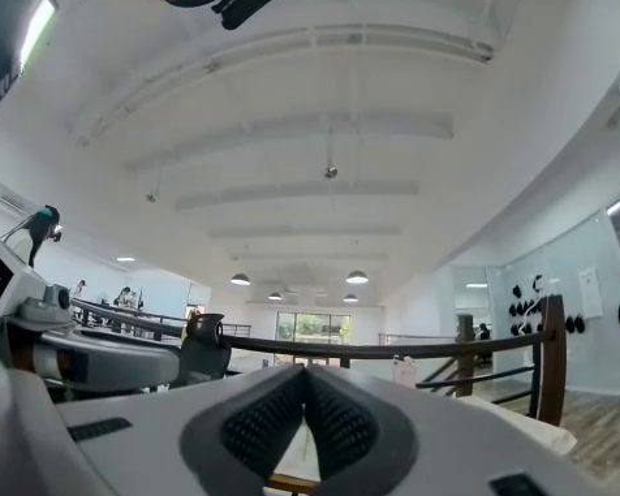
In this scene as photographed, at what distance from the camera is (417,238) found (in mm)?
3964

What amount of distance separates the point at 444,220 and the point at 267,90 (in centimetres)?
313.8

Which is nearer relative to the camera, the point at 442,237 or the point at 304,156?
the point at 442,237

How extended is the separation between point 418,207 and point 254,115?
351.2cm

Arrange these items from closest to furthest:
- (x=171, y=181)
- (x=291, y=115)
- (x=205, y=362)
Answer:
(x=205, y=362)
(x=291, y=115)
(x=171, y=181)

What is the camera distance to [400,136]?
250.3 cm

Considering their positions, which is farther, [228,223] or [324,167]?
[228,223]

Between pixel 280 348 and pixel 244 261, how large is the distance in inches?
259.96

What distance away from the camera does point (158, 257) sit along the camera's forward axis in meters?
4.917

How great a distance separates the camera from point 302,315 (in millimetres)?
7399

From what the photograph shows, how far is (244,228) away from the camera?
18.156 feet

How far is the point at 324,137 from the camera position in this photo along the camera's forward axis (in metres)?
2.741

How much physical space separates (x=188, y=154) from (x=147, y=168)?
1.081m

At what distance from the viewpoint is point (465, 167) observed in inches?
82.45

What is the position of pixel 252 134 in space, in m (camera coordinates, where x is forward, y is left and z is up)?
(2.746, 0.874, 1.742)

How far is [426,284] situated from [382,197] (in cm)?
208.9

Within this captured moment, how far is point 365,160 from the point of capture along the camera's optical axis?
10.533 feet

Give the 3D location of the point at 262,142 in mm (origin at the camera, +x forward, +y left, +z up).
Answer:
(2753, 706, 1596)

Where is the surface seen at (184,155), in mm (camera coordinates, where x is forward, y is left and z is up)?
(2944, 2167, 1649)

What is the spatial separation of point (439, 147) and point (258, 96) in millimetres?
2776

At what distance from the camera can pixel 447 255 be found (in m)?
2.718

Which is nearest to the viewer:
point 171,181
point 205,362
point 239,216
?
point 205,362

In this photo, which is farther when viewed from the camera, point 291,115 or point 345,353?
point 291,115
